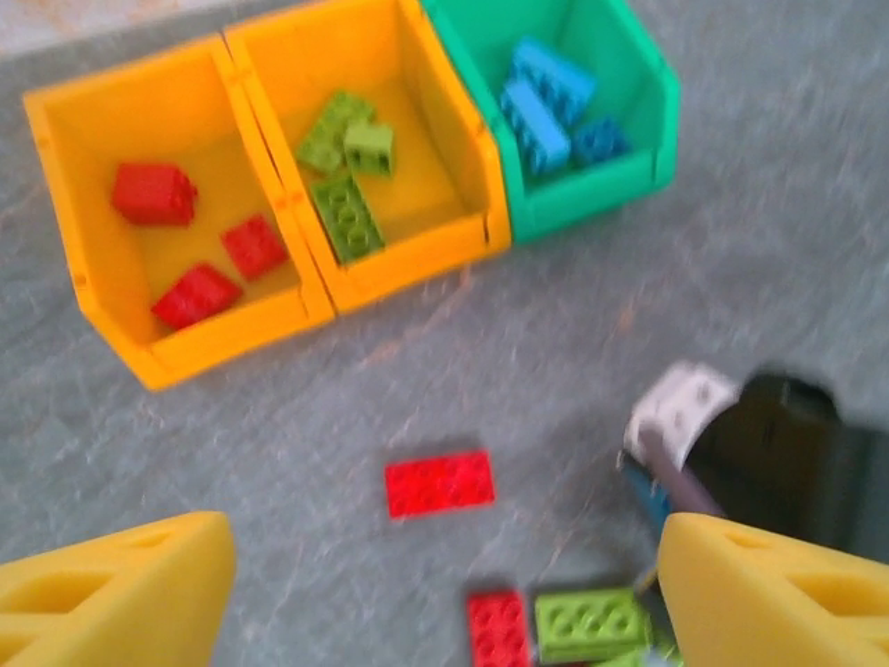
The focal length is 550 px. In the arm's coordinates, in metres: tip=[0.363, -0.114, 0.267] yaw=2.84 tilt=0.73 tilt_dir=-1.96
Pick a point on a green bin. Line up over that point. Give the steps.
Green bin: pixel (591, 200)
Going straight down, the gripper lands at: (420, 501)
Gap right in the picture ≈ 0.110 m
Gap up in the picture ≈ 0.187 m
Picture right, in the arm's axes = (cos(yaw), sin(yaw)) = (cos(2.84), sin(2.84)) = (-0.955, 0.297)
Picture up, in the arm's axes = (-sin(yaw), cos(yaw)) = (-0.297, -0.955)
Move = gap right × picture right + gap up × picture up = 0.110 × (-0.955, 0.297) + 0.187 × (-0.297, -0.955) = (-0.161, -0.146) m
New position = tip + move = (0.363, -0.114) + (-0.161, -0.146) = (0.202, -0.260) m
Length of the move = √((-0.161)² + (-0.146)²) = 0.217 m
Lined up before moving (within 0.02 m)? 0.217 ≥ 0.02, so no
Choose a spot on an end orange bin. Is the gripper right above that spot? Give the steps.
End orange bin: pixel (84, 153)
Going straight down, the gripper lands at: (420, 501)
Gap right in the picture ≈ -0.212 m
Gap up in the picture ≈ 0.211 m
Picture right, in the arm's axes = (cos(yaw), sin(yaw)) = (cos(2.84), sin(2.84)) = (-0.955, 0.297)
Picture up, in the arm's axes = (-sin(yaw), cos(yaw)) = (-0.297, -0.955)
Move = gap right × picture right + gap up × picture up = -0.212 × (-0.955, 0.297) + 0.211 × (-0.297, -0.955) = (0.140, -0.264) m
New position = tip + move = (0.363, -0.114) + (0.140, -0.264) = (0.503, -0.378) m
Length of the move = √(0.140² + (-0.264)²) = 0.299 m
Lined up (within 0.02 m)? 0.299 ≥ 0.02, so no
